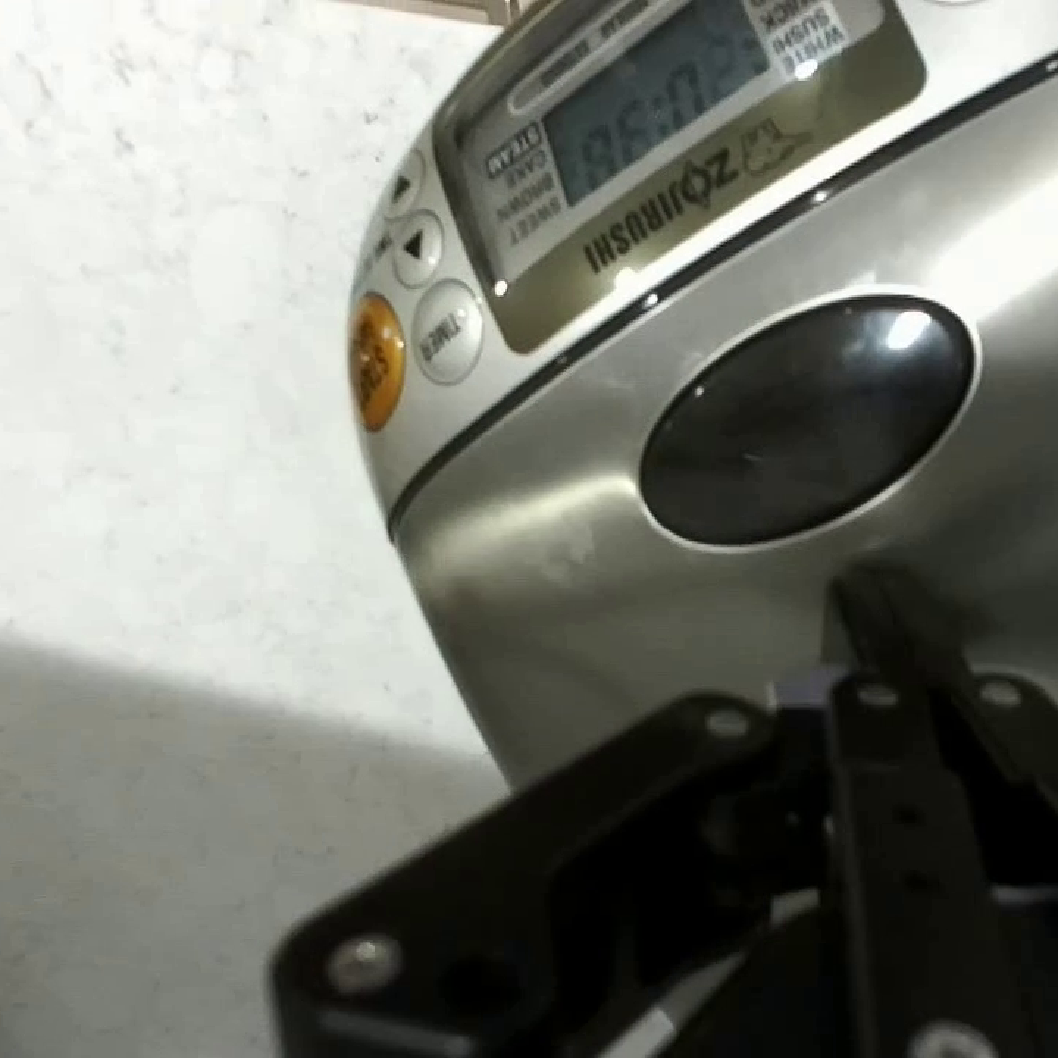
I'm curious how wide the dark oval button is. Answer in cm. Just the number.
3.2
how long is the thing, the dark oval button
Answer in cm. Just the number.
5.8
